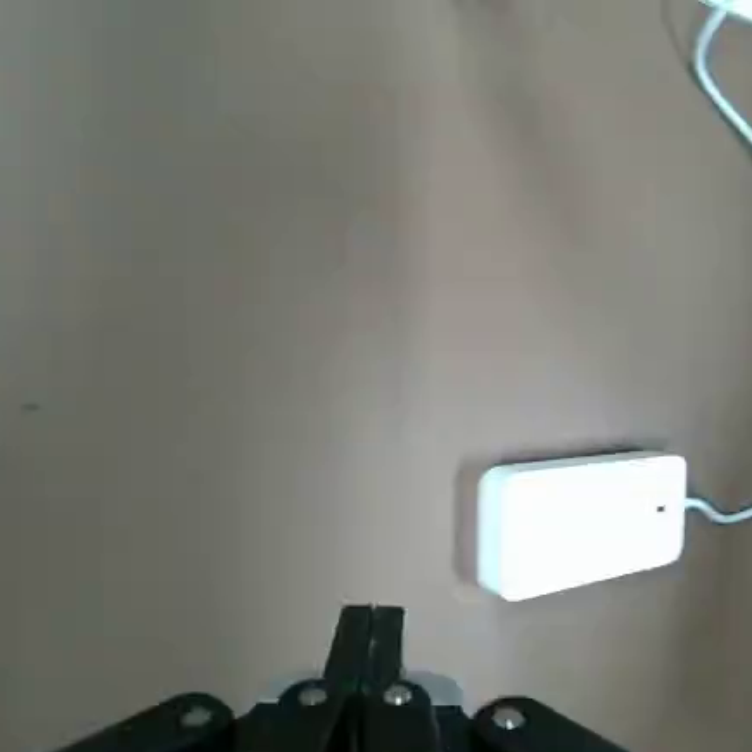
A grasp on the phone charger @ column 567, row 522 requires a jaw opening of about 9 cm.
The camera is separated from the phone charger @ column 567, row 522 by 46 cm.
